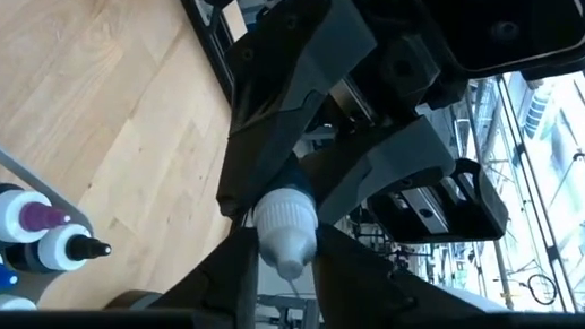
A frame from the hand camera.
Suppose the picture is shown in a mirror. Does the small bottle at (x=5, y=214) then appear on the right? Yes.
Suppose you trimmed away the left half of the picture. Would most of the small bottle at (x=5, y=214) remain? No.
